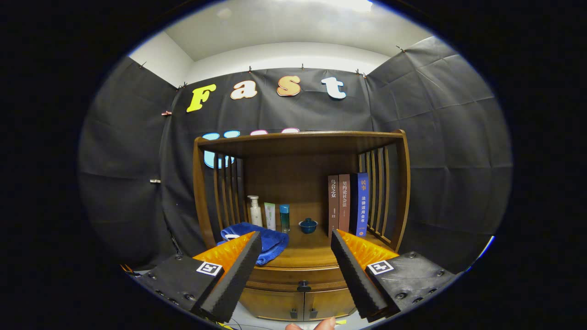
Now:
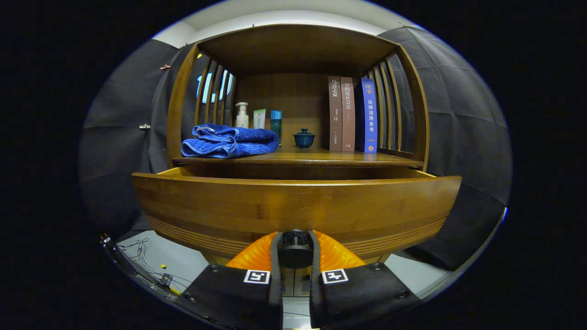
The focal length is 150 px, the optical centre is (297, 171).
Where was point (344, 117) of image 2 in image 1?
[340, 214]
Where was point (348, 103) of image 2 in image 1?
[344, 201]
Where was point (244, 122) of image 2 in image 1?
[258, 214]
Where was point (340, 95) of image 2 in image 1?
[338, 194]
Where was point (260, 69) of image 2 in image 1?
[264, 155]
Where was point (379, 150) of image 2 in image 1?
[368, 232]
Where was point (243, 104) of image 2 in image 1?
[254, 198]
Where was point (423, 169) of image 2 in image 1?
hidden
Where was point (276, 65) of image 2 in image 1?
[279, 154]
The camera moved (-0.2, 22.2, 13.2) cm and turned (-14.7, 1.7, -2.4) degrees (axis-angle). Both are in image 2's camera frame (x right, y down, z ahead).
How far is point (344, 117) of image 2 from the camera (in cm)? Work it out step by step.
In image 1: (340, 214)
Lens distortion: too large to triangulate
Depth ~ 38.9 cm
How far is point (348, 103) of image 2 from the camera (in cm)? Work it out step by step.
In image 1: (344, 201)
Lens distortion: too large to triangulate
Depth ~ 37.5 cm
